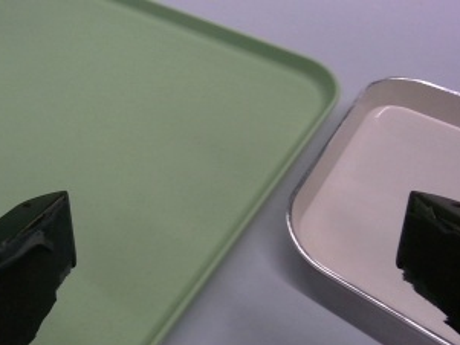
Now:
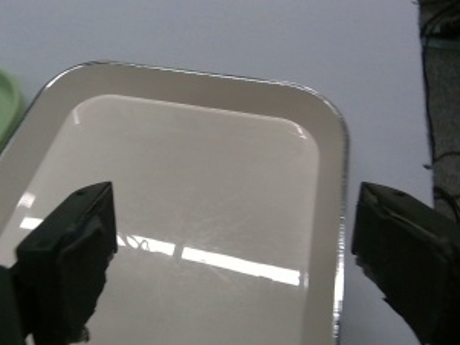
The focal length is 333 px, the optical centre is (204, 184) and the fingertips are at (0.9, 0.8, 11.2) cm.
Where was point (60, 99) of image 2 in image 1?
[366, 104]
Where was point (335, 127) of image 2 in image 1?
out of view
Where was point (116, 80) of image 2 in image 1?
[413, 95]
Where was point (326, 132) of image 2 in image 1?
out of view
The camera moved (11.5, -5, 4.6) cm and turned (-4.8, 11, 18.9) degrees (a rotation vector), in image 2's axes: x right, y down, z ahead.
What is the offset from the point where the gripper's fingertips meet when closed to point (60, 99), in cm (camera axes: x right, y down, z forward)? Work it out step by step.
In image 1: (366, 104)
Lens distortion: small
Without the rotation = (366, 104) rotated by (4.8, -11, -18.9) degrees = (260, 43)
Disparity in x = 260 - 60 = 200 px
Pixels from centre = 260 - 204 = 56 px
Depth = (focal length * move right - pixels from centre * move ahead) / disparity = (333 * 11.5 - 56 * 4.6) / 200 = (3829.5 - 257.6) / 200 = 3571.9 / 200 = 17.9 cm
Right of the camera = (x - centre x) * depth / focal length = (60 - 204) * 17.9 / 333 = -7.7 cm
Down from the camera = (y - centre y) * depth / focal length = (99 - 184) * 17.9 / 333 = -4.6 cm
Offset = (right, down, depth) - fingertips = (-7.7, -4.6, 17.9) - (0.9, 0.8, 11.2) = (-8.6, -5.4, 6.7) cm
Between the fingers? no
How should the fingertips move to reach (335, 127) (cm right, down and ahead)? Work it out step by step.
In image 1: out of view, so can't triangulate
Estimated depth: about 15.4 cm
Right of the camera = (x - centre x) * depth / focal length = (335 - 204) * 15.4 / 333 = 6.1 cm
Down from the camera = (y - centre y) * depth / focal length = (127 - 184) * 15.4 / 333 = -2.6 cm
Offset = (right, down, depth) - fingertips = (6.1, -2.6, 15.4) - (0.9, 0.8, 11.2) = (5.2, -3.4, 4.2) cm
Between the fingers? no
